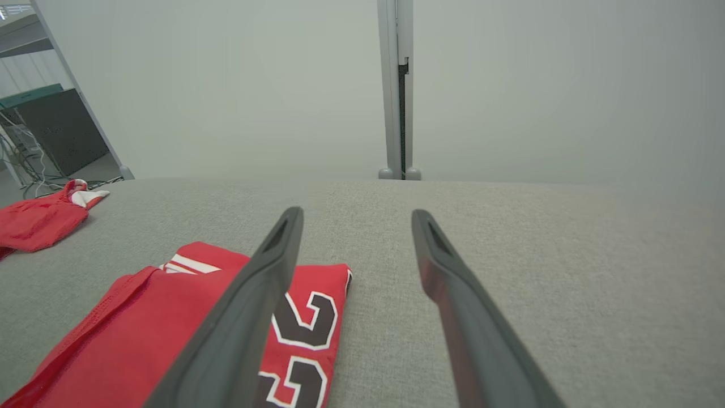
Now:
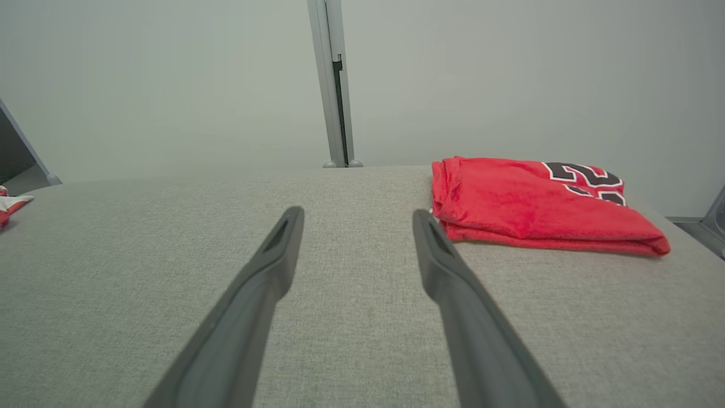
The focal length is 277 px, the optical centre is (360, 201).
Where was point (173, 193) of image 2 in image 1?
[239, 199]
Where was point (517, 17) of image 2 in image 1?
[615, 18]
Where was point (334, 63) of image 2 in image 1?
[400, 67]
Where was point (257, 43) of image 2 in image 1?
[322, 46]
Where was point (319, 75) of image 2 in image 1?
[382, 79]
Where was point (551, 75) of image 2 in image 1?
[651, 84]
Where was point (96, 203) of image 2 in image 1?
[167, 204]
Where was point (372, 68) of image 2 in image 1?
[441, 72]
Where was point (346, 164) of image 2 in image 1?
[403, 172]
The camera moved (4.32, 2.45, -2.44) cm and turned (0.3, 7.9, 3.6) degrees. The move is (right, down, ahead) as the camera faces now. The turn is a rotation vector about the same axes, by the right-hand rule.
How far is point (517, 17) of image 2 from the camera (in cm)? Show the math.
Match in image 1: (615, 18)
Lens distortion: too large to triangulate
Depth by eye ≈ 52.8 cm
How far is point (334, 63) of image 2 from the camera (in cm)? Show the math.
Match in image 1: (400, 67)
Lens distortion: small
Corrected for the turn = (400, 67) rotated by (-0.3, -7.9, -3.6) degrees = (353, 69)
Shift in x = 353 - 334 = 19 px
Pixels from centre = 353 - 360 = -7 px
Depth = (focal length · move right - pixels from centre · move ahead) / shift = (277 · 4.32 - (-7) · (-2.44)) / 19 = (1196.64 - 17.08) / 19 = 1179.56 / 19 = 62.1 cm
